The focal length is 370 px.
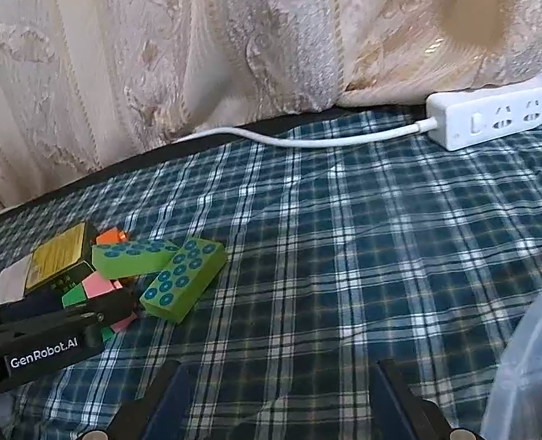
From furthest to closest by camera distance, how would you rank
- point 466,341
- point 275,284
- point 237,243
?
point 237,243 → point 275,284 → point 466,341

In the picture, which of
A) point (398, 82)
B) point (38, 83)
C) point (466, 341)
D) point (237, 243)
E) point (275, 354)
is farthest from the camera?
point (38, 83)

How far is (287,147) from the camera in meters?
0.358

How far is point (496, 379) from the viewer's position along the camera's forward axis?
0.352ft

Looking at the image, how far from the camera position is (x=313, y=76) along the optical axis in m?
0.325

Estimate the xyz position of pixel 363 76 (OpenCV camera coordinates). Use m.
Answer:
(0.090, -0.146, 0.339)

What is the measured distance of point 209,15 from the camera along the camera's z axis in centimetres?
28.0

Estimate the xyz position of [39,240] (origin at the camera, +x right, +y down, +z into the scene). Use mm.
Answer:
(-279, 15, 378)

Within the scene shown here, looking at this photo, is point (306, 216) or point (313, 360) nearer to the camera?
point (313, 360)

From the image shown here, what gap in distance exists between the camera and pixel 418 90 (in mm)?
299

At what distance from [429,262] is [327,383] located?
9.4cm

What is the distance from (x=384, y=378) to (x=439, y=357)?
0.252 feet

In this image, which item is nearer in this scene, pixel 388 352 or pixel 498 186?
pixel 388 352

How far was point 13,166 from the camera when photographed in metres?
0.458

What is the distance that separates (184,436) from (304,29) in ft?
1.007

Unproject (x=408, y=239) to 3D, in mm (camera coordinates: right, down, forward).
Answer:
(86, 11, 219)

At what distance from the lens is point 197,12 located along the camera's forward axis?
296 mm

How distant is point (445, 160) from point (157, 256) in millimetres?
236

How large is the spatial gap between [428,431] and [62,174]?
1.813ft

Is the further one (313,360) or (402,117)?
(402,117)

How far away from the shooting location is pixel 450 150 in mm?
286

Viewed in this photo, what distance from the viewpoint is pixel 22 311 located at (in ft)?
0.674

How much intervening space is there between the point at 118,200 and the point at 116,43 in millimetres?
180
